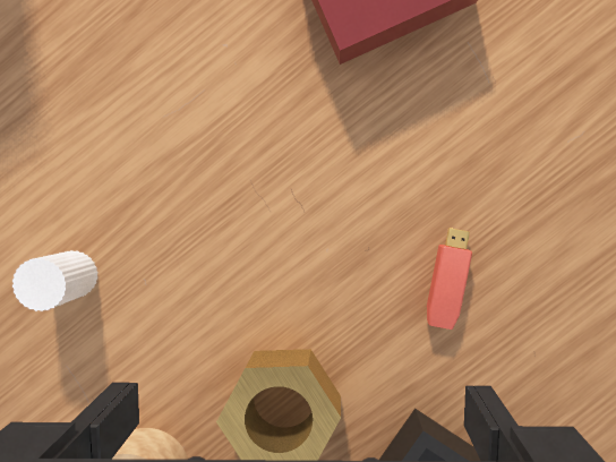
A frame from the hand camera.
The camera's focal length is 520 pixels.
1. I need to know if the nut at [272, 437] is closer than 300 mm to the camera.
Yes
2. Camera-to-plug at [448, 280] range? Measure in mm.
191 mm
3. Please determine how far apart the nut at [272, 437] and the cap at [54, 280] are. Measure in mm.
96 mm
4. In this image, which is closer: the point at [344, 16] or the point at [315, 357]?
The point at [344, 16]
